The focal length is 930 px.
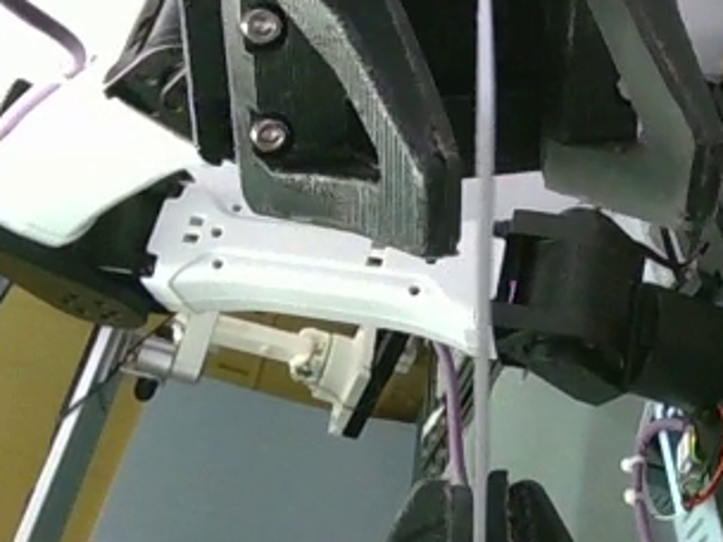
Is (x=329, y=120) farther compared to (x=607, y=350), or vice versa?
(x=607, y=350)

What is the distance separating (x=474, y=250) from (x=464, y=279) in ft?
0.05

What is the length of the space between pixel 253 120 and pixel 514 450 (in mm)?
702

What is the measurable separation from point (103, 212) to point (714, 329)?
33.1 cm

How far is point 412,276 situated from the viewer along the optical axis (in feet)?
1.56

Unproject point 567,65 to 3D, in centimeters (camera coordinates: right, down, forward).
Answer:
(4.0, -4.0, 17.4)

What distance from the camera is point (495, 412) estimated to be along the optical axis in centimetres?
91.9

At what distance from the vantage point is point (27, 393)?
393.2cm

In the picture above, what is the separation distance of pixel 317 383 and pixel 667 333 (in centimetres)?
108.6

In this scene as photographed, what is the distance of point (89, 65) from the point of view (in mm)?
386

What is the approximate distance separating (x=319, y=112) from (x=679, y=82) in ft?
0.23

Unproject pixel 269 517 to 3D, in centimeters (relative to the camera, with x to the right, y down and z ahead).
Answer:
(-36.7, 101.3, 399.6)

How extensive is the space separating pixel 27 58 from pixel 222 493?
346.4 centimetres

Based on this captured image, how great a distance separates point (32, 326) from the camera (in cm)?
406.8

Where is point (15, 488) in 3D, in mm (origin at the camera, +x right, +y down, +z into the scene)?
(-1290, 811, 3716)

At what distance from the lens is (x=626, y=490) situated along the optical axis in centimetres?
57.1

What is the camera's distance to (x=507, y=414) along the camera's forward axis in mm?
885

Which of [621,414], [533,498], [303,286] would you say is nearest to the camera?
[533,498]

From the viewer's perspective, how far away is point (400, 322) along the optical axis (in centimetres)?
48.6

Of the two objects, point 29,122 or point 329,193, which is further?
point 29,122

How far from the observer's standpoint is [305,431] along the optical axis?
4311 millimetres

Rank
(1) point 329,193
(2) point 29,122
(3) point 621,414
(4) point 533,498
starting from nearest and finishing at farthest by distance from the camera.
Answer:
(4) point 533,498
(1) point 329,193
(2) point 29,122
(3) point 621,414

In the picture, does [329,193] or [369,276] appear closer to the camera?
[329,193]
